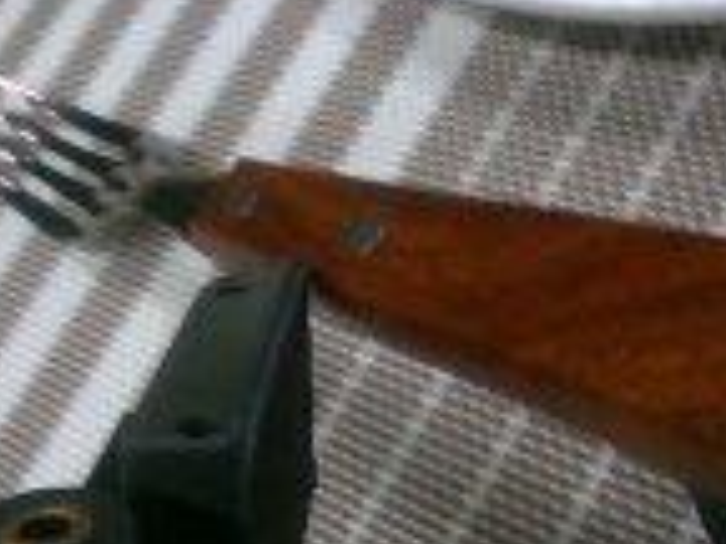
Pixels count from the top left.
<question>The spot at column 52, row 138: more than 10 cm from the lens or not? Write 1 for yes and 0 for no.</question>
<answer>1</answer>
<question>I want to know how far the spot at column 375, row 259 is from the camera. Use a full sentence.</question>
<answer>The estimated depth of the spot at column 375, row 259 from the camera is 10.0 cm.</answer>
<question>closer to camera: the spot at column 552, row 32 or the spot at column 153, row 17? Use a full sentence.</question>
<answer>Of the spot at column 552, row 32 and the spot at column 153, row 17, the camera is closer to the spot at column 552, row 32.</answer>
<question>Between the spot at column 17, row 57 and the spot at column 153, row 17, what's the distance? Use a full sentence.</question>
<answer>The straight-line distance between the spot at column 17, row 57 and the spot at column 153, row 17 is 3.5 cm.</answer>
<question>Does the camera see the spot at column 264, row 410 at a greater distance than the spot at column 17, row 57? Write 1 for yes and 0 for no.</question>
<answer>0</answer>
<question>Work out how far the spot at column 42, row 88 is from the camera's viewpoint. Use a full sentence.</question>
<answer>The range from the camera to the spot at column 42, row 88 is 22.3 cm.</answer>
